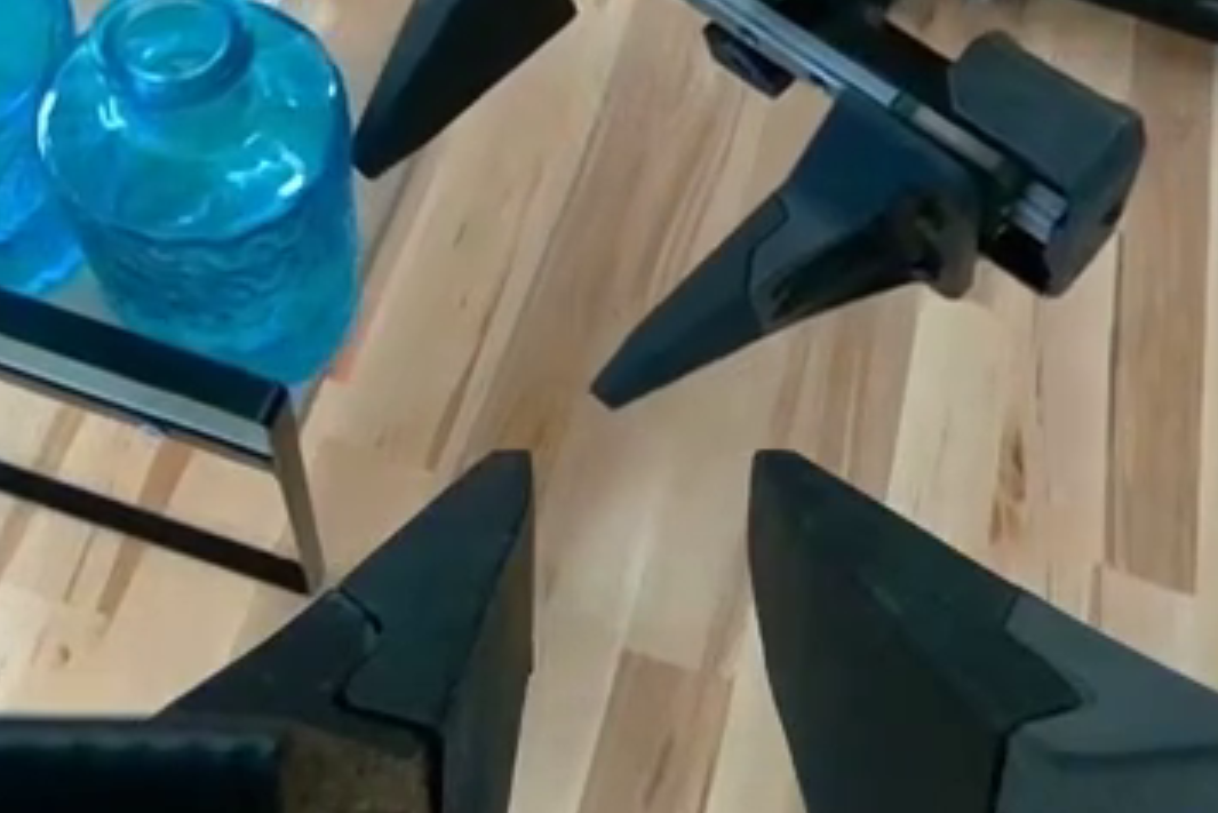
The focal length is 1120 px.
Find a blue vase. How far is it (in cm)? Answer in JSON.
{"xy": [193, 114], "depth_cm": 20.9}
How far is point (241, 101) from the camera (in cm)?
21.3
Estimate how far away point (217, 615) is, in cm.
40.1
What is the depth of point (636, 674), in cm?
41.1
